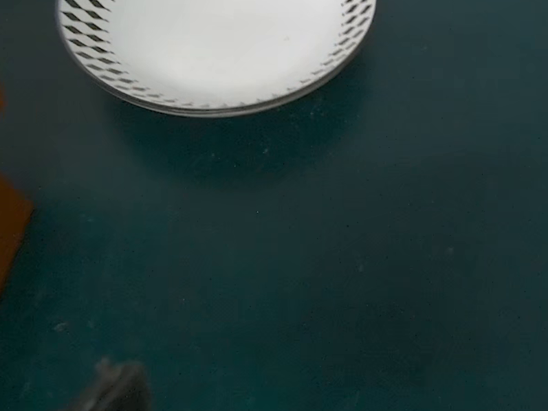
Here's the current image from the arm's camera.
the spot at (260, 346) depth (from camera): 253 mm.
the spot at (476, 96) → the spot at (344, 297) length: 175 mm.
the spot at (344, 297) z distance from camera: 261 mm.
real distance the spot at (201, 99) to the spot at (80, 405): 241 mm.
estimated depth of the spot at (388, 379): 241 mm.
sensor-to-spot at (397, 385) distance: 240 mm.
